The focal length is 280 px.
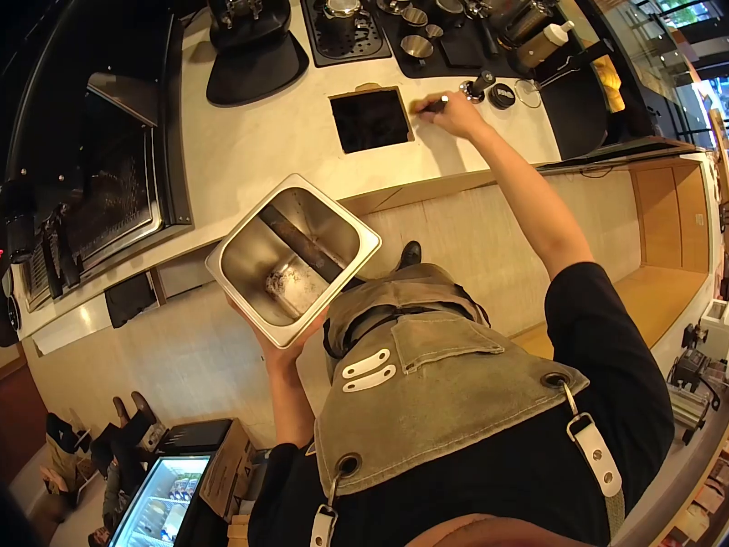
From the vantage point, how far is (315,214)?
1.537 feet

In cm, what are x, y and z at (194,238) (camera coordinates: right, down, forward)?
(-35.5, -7.2, 50.2)

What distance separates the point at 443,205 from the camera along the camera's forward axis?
1.434 m

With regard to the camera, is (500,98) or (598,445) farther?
(500,98)

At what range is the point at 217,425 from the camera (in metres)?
1.405

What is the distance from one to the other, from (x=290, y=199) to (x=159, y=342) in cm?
168.4

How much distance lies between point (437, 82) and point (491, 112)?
147 millimetres

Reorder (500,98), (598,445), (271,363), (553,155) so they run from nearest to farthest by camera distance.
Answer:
1. (598,445)
2. (271,363)
3. (500,98)
4. (553,155)

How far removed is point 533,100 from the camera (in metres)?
0.544

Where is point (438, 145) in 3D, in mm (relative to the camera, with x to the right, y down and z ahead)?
(153, -271, 535)

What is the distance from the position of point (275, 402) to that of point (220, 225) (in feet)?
1.146

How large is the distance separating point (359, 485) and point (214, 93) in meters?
0.704

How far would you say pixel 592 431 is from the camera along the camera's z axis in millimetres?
131

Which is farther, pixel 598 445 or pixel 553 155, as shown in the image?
pixel 553 155

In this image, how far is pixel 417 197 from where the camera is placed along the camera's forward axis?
1440mm

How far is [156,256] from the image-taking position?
50.3 cm

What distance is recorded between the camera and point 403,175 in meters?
0.530

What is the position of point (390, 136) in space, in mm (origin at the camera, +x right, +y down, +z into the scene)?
(83, -455, 851)

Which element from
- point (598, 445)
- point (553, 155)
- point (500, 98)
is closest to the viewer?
point (598, 445)

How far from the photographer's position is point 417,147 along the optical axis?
0.528 metres

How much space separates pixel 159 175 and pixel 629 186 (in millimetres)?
3181

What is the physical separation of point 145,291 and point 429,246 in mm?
1309
